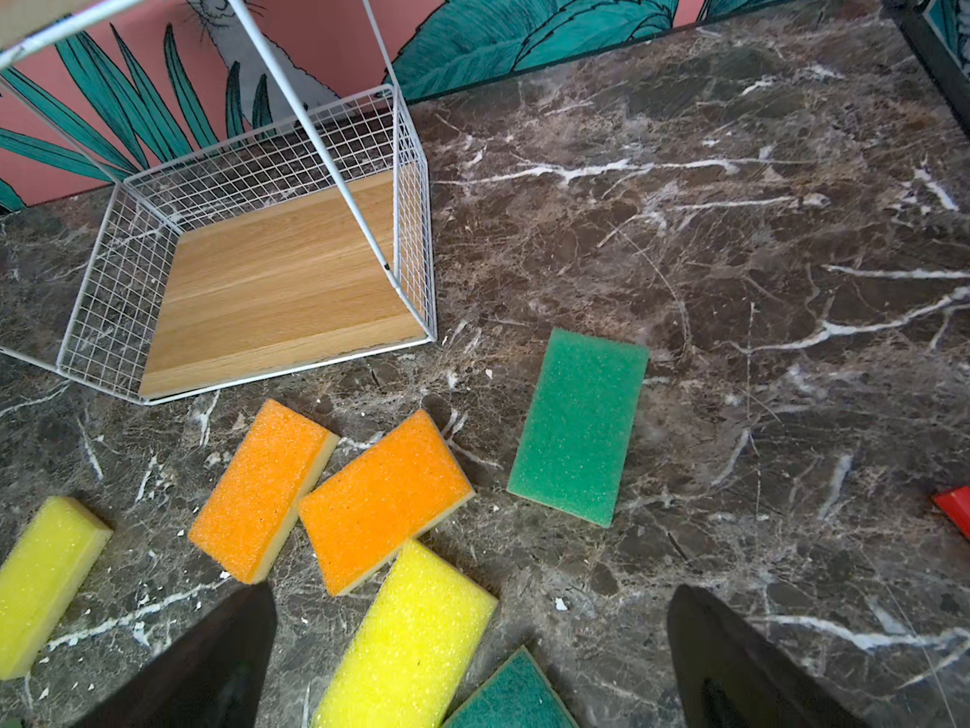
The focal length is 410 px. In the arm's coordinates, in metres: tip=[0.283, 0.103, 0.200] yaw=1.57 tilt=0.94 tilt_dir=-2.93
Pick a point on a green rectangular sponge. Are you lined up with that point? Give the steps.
Green rectangular sponge: at (576, 435)
Going straight down, the gripper lands at: (543, 593)
Offset right in the picture: about 0.031 m
Offset up in the picture: about 0.088 m
Picture right, in the arm's axes = (cos(yaw), sin(yaw)) = (cos(1.57), sin(1.57)) = (0.001, 1.000)
Picture up, in the arm's axes = (-sin(yaw), cos(yaw)) = (-1.000, 0.001)
Move = offset right * picture right + offset up * picture up = 0.031 * (0.001, 1.000) + 0.088 * (-1.000, 0.001) = (-0.088, 0.031) m
Goal = tip + move = (0.283, 0.103) + (-0.088, 0.031) = (0.195, 0.134) m
Distance to move = sqrt((-0.088)^2 + 0.031^2) = 0.093 m
Lined up (within 0.02 m)? 0.093 >= 0.02, so no
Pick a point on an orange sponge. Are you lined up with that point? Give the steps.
Orange sponge: at (402, 486)
Going straight down, the gripper lands at: (543, 593)
Offset right in the picture: about -0.093 m
Offset up in the picture: about 0.064 m
Picture right, in the arm's axes = (cos(yaw), sin(yaw)) = (cos(1.57), sin(1.57)) = (0.001, 1.000)
Picture up, in the arm's axes = (-sin(yaw), cos(yaw)) = (-1.000, 0.001)
Move = offset right * picture right + offset up * picture up = -0.093 * (0.001, 1.000) + 0.064 * (-1.000, 0.001) = (-0.064, -0.093) m
Goal = tip + move = (0.283, 0.103) + (-0.064, -0.093) = (0.219, 0.010) m
Distance to move = sqrt((-0.064)^2 + (-0.093)^2) = 0.113 m
Lined up (within 0.02 m)? 0.113 >= 0.02, so no
